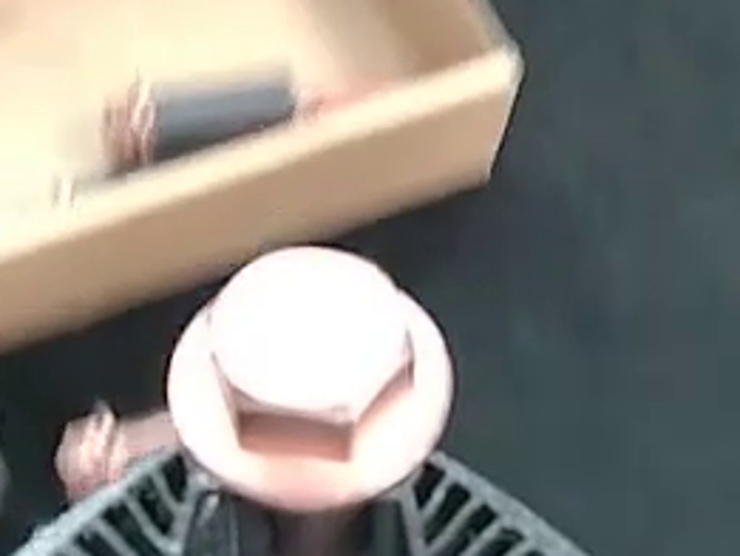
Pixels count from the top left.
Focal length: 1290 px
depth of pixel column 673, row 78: 34 cm
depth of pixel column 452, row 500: 11 cm
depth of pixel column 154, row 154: 30 cm
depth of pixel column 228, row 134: 30 cm
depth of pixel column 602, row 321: 30 cm
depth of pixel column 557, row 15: 35 cm
